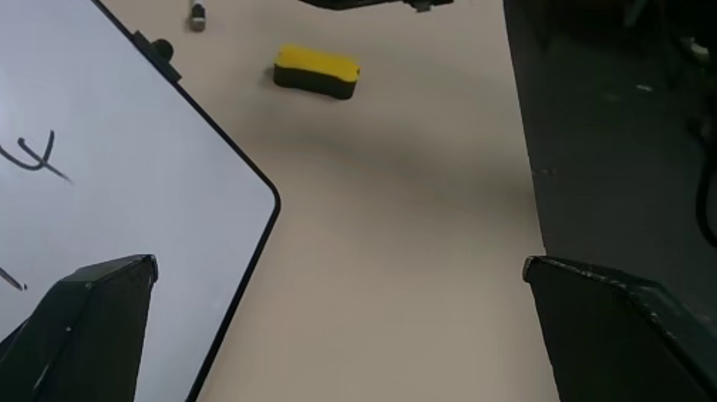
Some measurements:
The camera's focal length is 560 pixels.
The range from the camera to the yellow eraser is 0.435 metres.
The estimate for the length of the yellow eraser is 0.066 metres.
